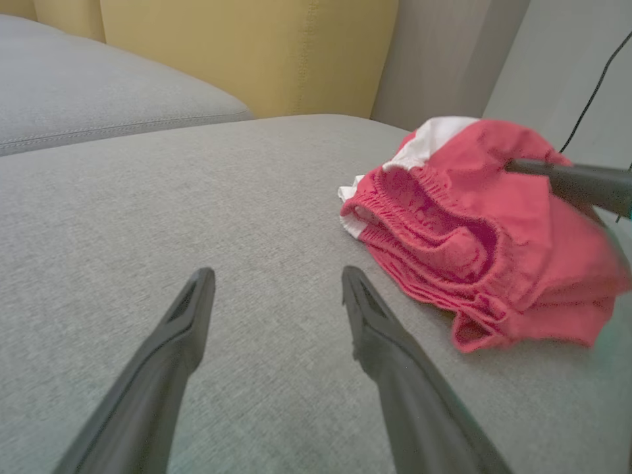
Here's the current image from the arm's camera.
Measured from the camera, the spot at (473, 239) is 0.185 metres away.
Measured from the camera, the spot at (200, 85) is 0.673 metres away.
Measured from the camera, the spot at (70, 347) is 0.116 metres away.
